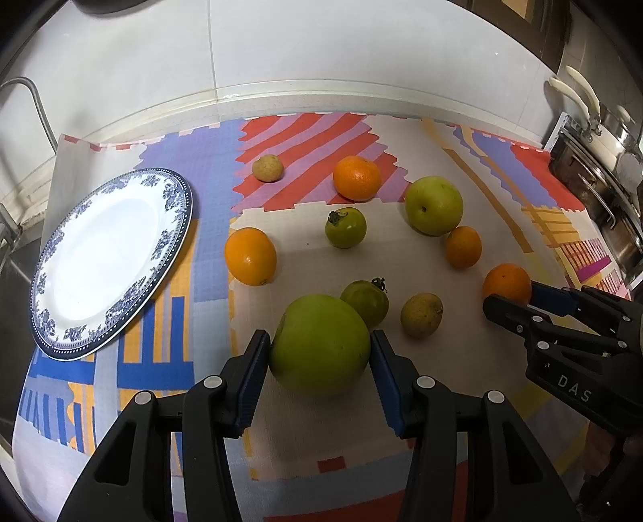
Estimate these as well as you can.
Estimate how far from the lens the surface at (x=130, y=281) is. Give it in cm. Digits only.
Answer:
14.7
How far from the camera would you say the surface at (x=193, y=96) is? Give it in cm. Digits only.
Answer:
24.7
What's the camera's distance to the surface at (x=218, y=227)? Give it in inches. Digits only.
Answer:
7.4
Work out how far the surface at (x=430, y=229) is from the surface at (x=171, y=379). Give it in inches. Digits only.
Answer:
8.3
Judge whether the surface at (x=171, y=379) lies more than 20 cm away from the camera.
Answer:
no
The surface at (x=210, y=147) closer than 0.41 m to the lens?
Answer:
yes
